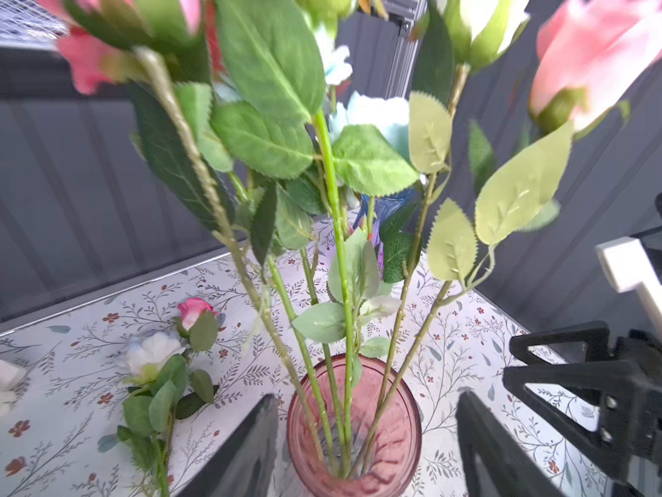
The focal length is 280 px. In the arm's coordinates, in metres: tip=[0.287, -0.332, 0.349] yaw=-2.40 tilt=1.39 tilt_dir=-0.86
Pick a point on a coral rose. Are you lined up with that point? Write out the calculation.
Coral rose: pixel (593, 56)
Where the gripper would land if it went straight down: below the picture
Error right in the picture ≈ 0.066 m
Error up in the picture ≈ 0.077 m
Picture right, in the arm's axes = (cos(yaw), sin(yaw)) = (cos(-2.40), sin(-2.40)) = (-0.737, -0.675)
Picture up, in the arm's axes = (-sin(yaw), cos(yaw)) = (0.675, -0.737)
Move = error right × picture right + error up × picture up = 0.066 × (-0.737, -0.675) + 0.077 × (0.675, -0.737) = (0.003, -0.101) m
Goal = tip + move = (0.287, -0.332) + (0.003, -0.101) = (0.290, -0.433) m
Distance to move = √(0.003² + (-0.101)²) = 0.101 m
Lined up (within 0.02 m)? 0.101 ≥ 0.02, so no
